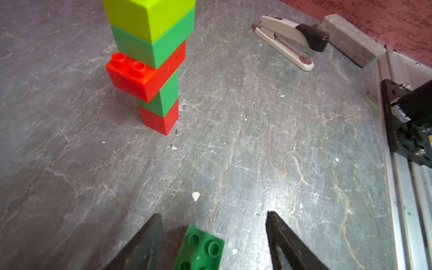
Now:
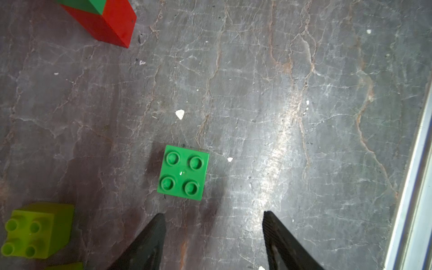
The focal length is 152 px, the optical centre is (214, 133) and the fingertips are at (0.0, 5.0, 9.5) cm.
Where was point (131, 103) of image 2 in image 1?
[156, 178]
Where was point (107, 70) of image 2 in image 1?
[145, 148]
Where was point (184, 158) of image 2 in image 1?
[204, 241]
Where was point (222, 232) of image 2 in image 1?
out of view
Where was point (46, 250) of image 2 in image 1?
out of view
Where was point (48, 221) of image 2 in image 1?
out of view
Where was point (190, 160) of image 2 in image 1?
[209, 245]
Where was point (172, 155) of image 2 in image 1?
[194, 236]
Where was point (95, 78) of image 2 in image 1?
[133, 152]
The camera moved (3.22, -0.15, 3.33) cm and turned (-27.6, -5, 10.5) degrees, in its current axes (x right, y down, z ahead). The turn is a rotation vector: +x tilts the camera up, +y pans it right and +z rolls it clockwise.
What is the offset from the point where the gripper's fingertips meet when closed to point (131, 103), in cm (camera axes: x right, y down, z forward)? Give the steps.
Same point in image 1: (156, 178)
Lens distortion: small
Without the rotation = (156, 178) rotated by (27.6, 5, -10.5) degrees = (175, 111)
Parallax in x = 175 - 131 = 44 px
Pixels from centre = 175 - 214 = -39 px
Depth = (focal length * move right - pixels from centre * move ahead) / parallax = (152 * 3.22 - (-39) * 3.33) / 44 = (489.44 - (-129.87)) / 44 = 619.31 / 44 = 14.1 cm
Right of the camera ~ -7.7 cm
Down from the camera ~ -2.6 cm
From the fingertips = (right, down, depth) - fingertips = (-7.7, -2.6, 14.1) - (0.0, 5.0, 9.5) = (-7.7, -7.6, 4.6) cm
Would closing now pinch that exact spot? no
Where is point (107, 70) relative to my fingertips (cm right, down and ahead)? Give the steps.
Same point in image 1: (145, 148)
Lens distortion: small
Without the rotation = (145, 148) rotated by (27.6, 5, -10.5) degrees = (155, 85)
Parallax in x = 155 - 107 = 48 px
Pixels from centre = 155 - 214 = -59 px
Depth = (focal length * move right - pixels from centre * move ahead) / parallax = (152 * 3.22 - (-59) * 3.33) / 48 = (489.44 - (-196.47)) / 48 = 685.91 / 48 = 14.3 cm
Right of the camera ~ -10.1 cm
Down from the camera ~ -5.6 cm
From the fingertips = (right, down, depth) - fingertips = (-10.1, -5.6, 14.3) - (0.0, 5.0, 9.5) = (-10.1, -10.6, 4.8) cm
Would closing now pinch that exact spot? no
